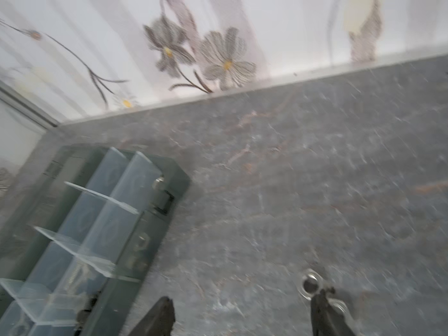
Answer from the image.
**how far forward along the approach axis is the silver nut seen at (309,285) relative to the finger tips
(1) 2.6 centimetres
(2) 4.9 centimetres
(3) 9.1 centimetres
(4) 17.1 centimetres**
3

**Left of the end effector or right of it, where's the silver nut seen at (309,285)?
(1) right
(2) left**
1

